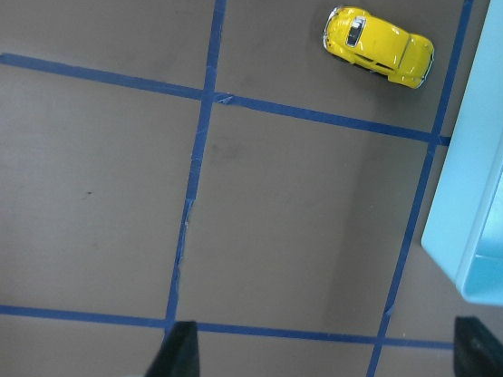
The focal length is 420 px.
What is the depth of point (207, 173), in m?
0.414
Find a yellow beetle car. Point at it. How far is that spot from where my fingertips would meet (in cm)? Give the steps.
Where the fingertips would meet: at (322, 327), depth: about 16.0 cm
Yellow beetle car: at (359, 37), depth: about 37.6 cm
Ahead = object depth - fingertip depth = 37.6 - 16.0 = 21.6 cm
Right of the fingertips: about 4.8 cm
Down from the fingertips: about -18.1 cm
Total distance = sqrt(ahead^2 + right^2 + down^2) = sqrt(21.6^2 + 4.8^2 + (-18.1)^2) = 28.6 cm
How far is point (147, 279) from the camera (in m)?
0.429
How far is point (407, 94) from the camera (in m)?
0.430
